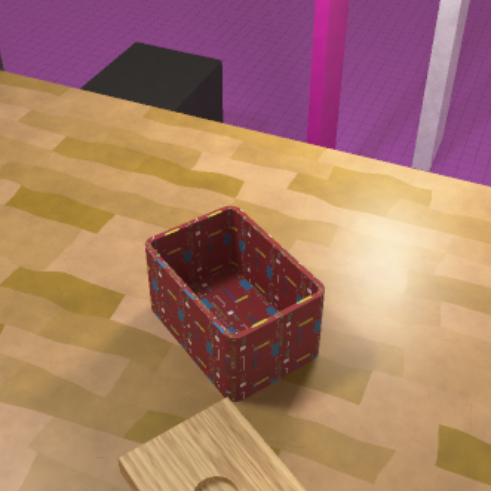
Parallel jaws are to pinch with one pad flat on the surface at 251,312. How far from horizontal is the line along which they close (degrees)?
about 90 deg
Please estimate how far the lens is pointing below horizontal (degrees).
about 41 deg
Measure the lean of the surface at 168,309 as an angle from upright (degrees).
about 0 deg
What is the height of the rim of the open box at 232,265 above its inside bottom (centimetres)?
about 11.8 cm
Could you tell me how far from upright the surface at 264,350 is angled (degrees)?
about 0 deg
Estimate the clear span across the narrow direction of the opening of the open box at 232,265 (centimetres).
about 14.3 cm
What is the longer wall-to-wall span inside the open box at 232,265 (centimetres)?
about 21.5 cm
